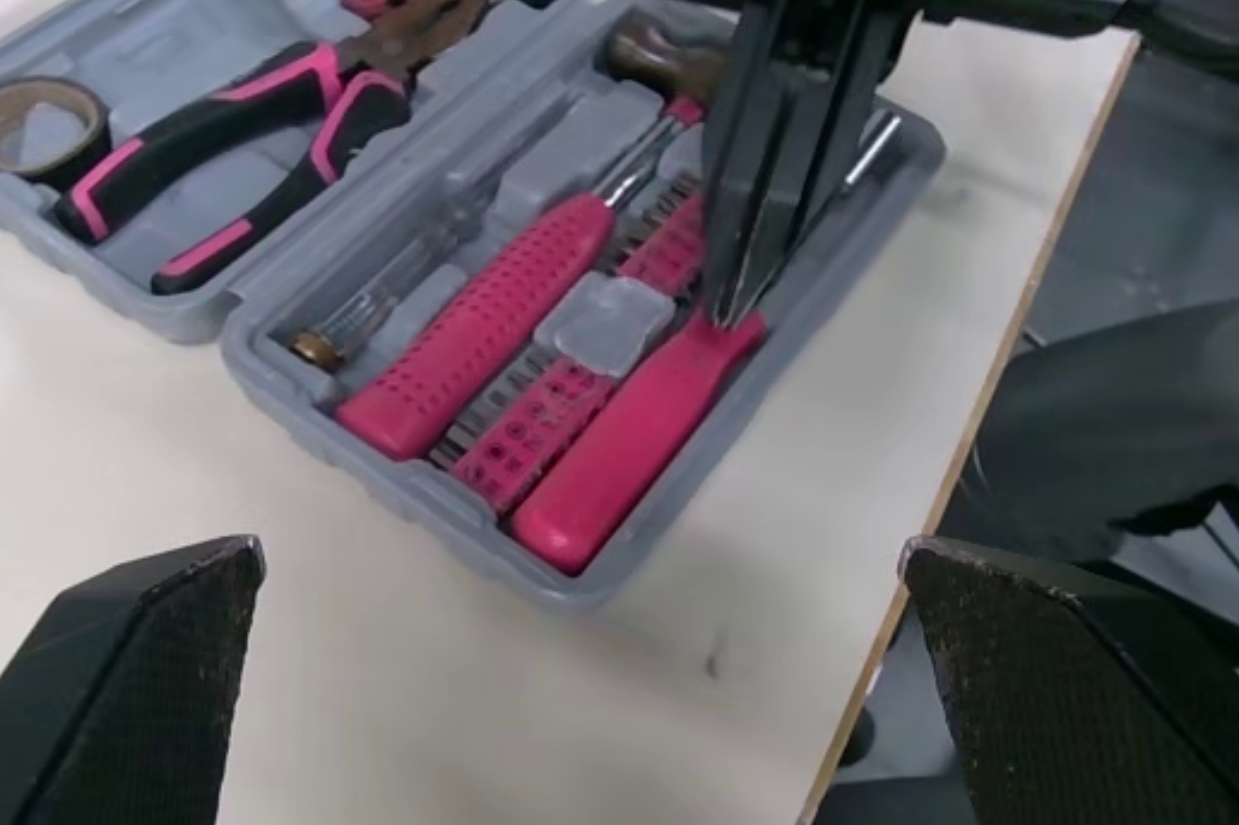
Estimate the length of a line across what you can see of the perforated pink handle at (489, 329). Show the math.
Actual span ≈ 2.3 cm
Edges: (455, 294), (514, 354)
Span in pixels = sqrt((514 - 455)^2 + (354 - 294)^2) = 84 px
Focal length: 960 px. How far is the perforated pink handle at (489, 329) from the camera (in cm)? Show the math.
Distance = focal length * actual span / span in pixels = 960 * 2.3 / 84 = 26.3 cm
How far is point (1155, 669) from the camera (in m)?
0.068
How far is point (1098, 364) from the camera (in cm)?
44.2
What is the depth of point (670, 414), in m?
0.239
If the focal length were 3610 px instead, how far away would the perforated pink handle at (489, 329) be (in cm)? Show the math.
Distance = focal length * actual span / span in pixels = 3610 * 2.3 / 84 = 98.8 cm
